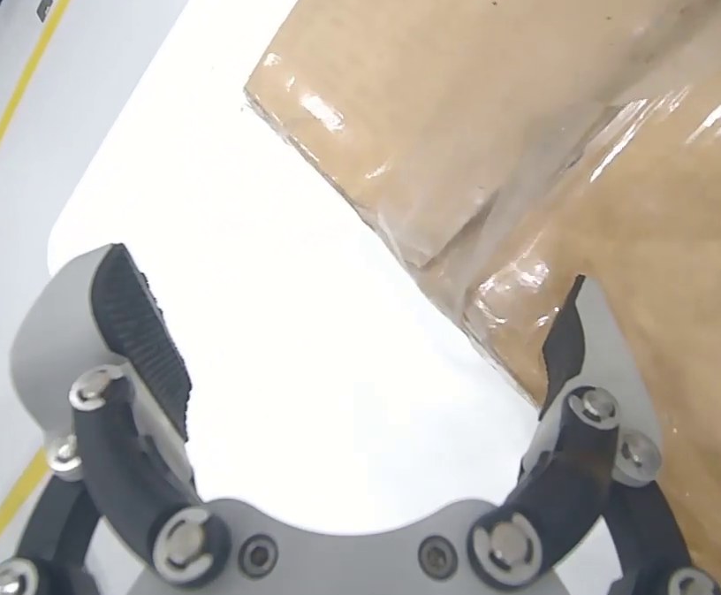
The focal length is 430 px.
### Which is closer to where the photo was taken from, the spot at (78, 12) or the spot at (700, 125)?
the spot at (700, 125)

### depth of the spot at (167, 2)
133.4 cm

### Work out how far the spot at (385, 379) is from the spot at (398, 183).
21.3 cm

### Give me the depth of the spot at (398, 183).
14.5 cm

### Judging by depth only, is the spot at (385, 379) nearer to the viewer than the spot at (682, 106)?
no

